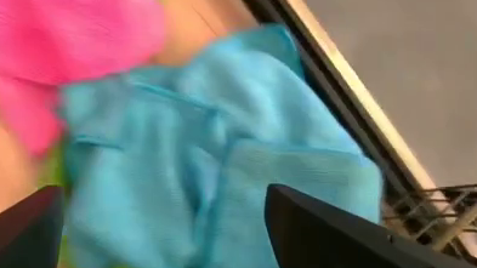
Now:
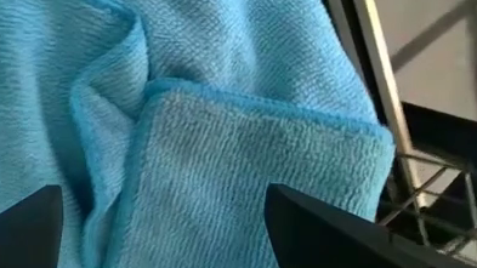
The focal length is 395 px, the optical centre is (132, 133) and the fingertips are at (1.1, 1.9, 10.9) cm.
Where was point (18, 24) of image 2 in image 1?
[162, 117]
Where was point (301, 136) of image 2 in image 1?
[311, 161]
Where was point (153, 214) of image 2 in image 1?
[233, 211]
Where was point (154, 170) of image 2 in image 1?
[232, 185]
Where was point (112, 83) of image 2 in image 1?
[207, 142]
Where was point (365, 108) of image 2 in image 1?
[353, 149]
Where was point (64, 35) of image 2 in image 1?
[183, 121]
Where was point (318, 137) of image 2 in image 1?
[321, 161]
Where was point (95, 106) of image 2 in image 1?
[200, 153]
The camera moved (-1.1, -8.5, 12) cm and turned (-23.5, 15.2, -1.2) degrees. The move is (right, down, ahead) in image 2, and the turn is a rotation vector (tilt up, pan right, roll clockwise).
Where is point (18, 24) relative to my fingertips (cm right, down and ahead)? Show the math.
Match in image 1: (162, 117)
Lens distortion: small
With the camera's turn undone = (162, 117) rotated by (23.5, -15.2, 1.2) degrees = (54, -61)
Disparity in y = -61 - 24 = -85 px
Pixels from centre = -61 - 133 = -194 px
Depth = (focal length × move down - pixels from centre × move ahead) / disparity = (395 × (-8.5) - (-194) × 12) / (-85) = (-3357.5 - (-2328)) / (-85) = -1029.5 / (-85) = 12.1 cm
Right of the camera = (x - centre x) × depth / focal length = (18 - 132) × 12.1 / 395 = -3.5 cm
Down from the camera = (y - centre y) × depth / focal length = (24 - 133) × 12.1 / 395 = -3.3 cm
From the fingertips = (right, down, depth) - fingertips = (-3.5, -3.3, 12.1) - (1.1, 1.9, 10.9) = (-4.6, -5.2, 1.2) cm
Between the fingers? no
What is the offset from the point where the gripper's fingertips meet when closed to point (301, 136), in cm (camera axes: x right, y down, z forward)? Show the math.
Match in image 1: (311, 161)
Lens distortion: small
With the camera's turn undone = (311, 161) rotated by (23.5, -15.2, 1.2) degrees = (202, 0)
Disparity in y = 0 - 136 = -136 px
Pixels from centre = 0 - 133 = -133 px
Depth = (focal length × move down - pixels from centre × move ahead) / disparity = (395 × (-8.5) - (-133) × 12) / (-136) = (-3357.5 - (-1596)) / (-136) = -1761.5 / (-136) = 13.0 cm
Right of the camera = (x - centre x) × depth / focal length = (301 - 132) × 13.0 / 395 = 5.6 cm
Down from the camera = (y - centre y) × depth / focal length = (136 - 133) × 13.0 / 395 = 0.1 cm
From the fingertips = (right, down, depth) - fingertips = (5.6, 0.1, 13.0) - (1.1, 1.9, 10.9) = (4.5, -1.8, 2.1) cm
Between the fingers? no
